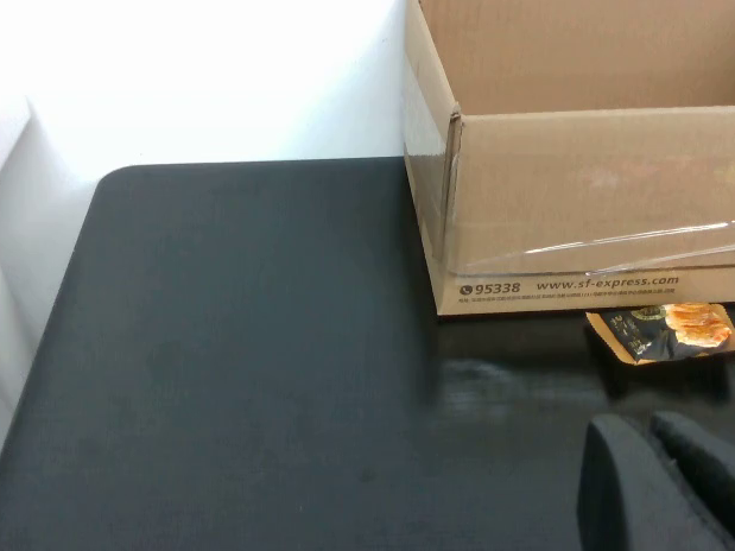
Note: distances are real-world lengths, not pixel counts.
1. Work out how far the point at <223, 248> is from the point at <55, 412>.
approx. 17.5 cm
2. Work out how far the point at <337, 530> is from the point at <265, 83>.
approx. 37.5 cm
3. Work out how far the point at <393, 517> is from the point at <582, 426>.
approx. 12.6 cm
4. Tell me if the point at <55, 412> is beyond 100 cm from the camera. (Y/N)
N
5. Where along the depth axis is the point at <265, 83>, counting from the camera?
approx. 59.5 cm
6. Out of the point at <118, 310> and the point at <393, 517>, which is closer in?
the point at <393, 517>
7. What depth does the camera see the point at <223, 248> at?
approx. 54.4 cm
